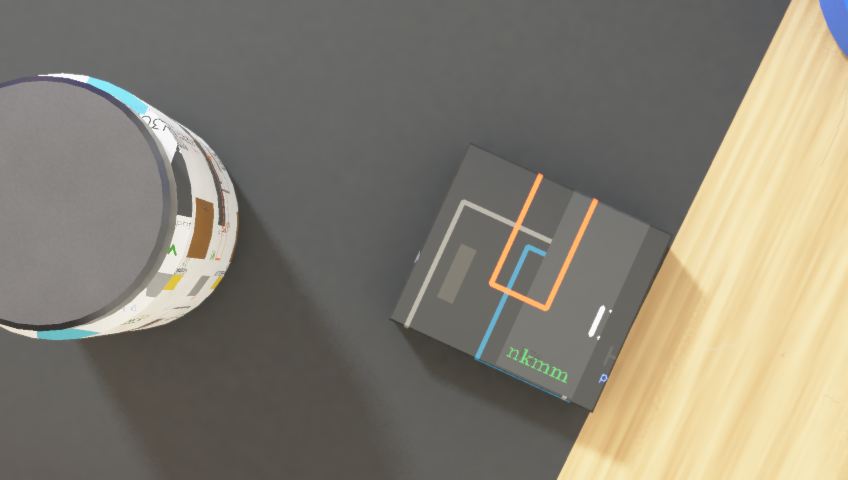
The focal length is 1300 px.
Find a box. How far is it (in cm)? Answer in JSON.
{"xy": [531, 277], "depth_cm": 50.1}
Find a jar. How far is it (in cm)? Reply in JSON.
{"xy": [104, 211], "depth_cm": 40.7}
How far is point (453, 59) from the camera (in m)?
0.533
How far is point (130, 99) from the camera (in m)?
0.427
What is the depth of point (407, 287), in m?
0.501
